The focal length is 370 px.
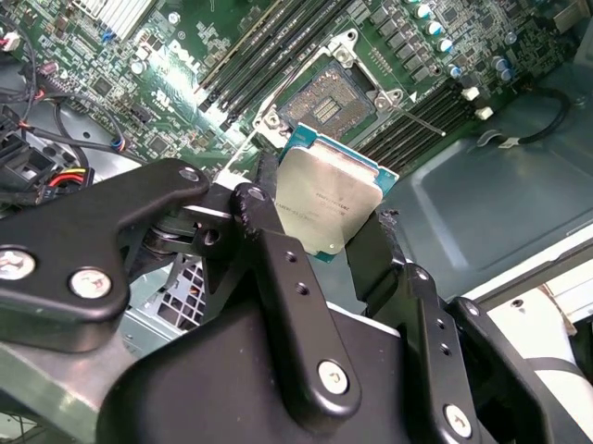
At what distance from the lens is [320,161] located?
0.139m

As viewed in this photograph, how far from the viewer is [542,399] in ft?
0.285

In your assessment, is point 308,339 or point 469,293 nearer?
point 308,339

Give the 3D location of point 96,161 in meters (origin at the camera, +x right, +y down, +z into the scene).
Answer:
(-0.179, -0.053, 0.329)

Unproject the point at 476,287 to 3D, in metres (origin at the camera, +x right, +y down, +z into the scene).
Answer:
(0.093, 0.034, 0.187)

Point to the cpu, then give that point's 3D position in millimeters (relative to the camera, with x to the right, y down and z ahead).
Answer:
(326,196), at (12, -9, 145)

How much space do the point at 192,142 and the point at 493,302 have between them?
0.245 meters

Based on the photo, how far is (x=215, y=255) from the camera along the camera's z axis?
0.110m

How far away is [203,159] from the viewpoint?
312 millimetres

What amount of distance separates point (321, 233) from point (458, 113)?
0.196 meters

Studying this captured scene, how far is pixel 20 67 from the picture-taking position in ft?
0.906

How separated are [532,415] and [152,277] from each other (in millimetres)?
251

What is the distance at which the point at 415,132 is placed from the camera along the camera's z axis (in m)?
0.293

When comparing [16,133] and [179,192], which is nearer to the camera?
[179,192]

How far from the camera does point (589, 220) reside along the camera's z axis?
0.593 feet

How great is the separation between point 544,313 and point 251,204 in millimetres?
391

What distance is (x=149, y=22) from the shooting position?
0.254 m

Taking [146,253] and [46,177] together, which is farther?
[46,177]
